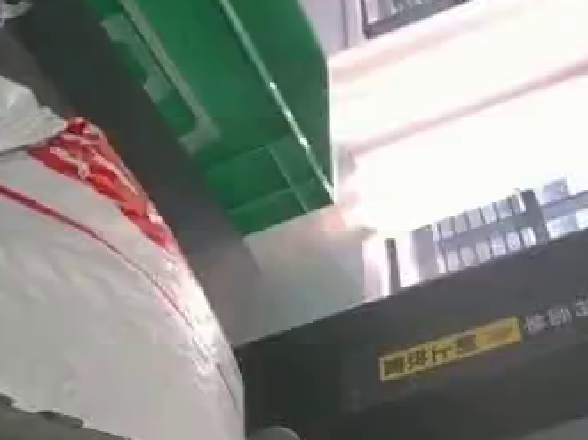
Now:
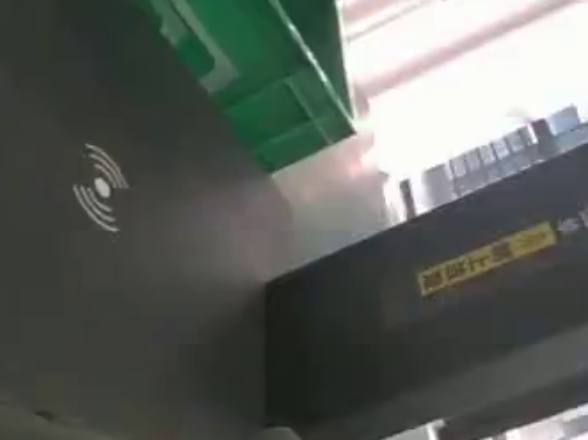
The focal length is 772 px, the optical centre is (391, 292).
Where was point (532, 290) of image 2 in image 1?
[494, 387]
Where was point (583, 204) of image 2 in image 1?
[551, 303]
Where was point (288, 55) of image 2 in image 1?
[272, 123]
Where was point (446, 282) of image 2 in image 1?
[408, 369]
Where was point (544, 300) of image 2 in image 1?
[505, 399]
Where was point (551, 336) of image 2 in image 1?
[509, 438]
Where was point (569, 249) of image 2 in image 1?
[535, 346]
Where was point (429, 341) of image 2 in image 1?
[385, 431]
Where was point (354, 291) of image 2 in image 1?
[315, 370]
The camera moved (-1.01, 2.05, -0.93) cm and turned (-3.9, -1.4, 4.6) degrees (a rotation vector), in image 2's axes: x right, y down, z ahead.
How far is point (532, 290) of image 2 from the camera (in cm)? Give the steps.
In image 1: (494, 387)
Lens distortion: small
Without the rotation = (494, 387) rotated by (3.9, 1.4, -4.6) degrees = (518, 325)
Shift in y = 325 - 290 = 35 px
Pixels from centre = 325 - 292 = 33 px
Depth = (focal length × move down - pixels from centre × move ahead) / shift = (772 × 2.05 - 33 × (-0.93)) / 35 = (1582.6 - (-30.69)) / 35 = 1613.29 / 35 = 46.1 cm
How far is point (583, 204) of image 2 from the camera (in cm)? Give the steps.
In image 1: (551, 303)
Lens distortion: small
Without the rotation = (551, 303) rotated by (3.9, 1.4, -4.6) degrees = (569, 237)
Shift in y = 237 - 204 = 33 px
Pixels from centre = 237 - 292 = -55 px
Depth = (focal length × move down - pixels from centre × move ahead) / shift = (772 × 2.05 - (-55) × (-0.93)) / 33 = (1582.6 - 51.15) / 33 = 1531.45 / 33 = 46.4 cm
